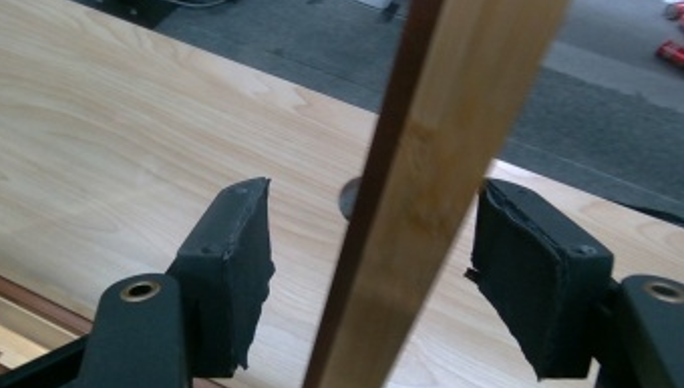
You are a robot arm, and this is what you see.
point [167, 306] compared to point [258, 252], nearer: point [167, 306]
est. distance point [220, 13] to point [401, 296]: 62 in
farther target (point [220, 13], point [226, 161]): point [220, 13]
